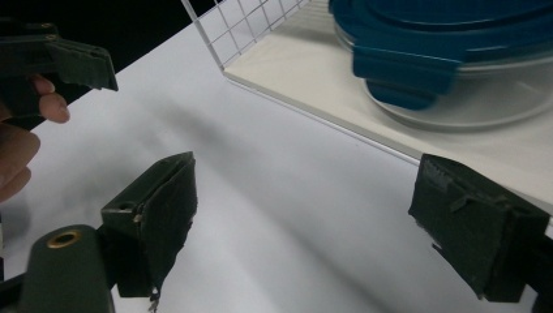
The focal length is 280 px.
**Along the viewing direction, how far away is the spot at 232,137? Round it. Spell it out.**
twenty-six centimetres

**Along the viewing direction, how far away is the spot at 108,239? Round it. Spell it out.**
six centimetres

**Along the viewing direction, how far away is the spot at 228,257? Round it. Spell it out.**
eighteen centimetres

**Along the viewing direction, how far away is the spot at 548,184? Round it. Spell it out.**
fourteen centimetres

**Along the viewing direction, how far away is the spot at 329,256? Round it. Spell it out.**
sixteen centimetres

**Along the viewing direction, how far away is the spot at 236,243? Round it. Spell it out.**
nineteen centimetres

